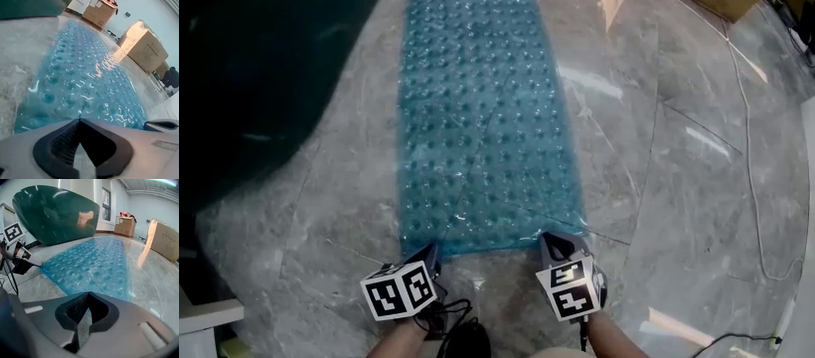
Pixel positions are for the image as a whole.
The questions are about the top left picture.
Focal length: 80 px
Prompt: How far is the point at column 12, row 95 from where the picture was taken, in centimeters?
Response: 9.4 cm

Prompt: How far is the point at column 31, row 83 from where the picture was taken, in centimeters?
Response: 12.4 cm

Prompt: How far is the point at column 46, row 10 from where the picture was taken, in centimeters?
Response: 32.3 cm

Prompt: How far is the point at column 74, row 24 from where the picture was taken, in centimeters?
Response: 59.6 cm

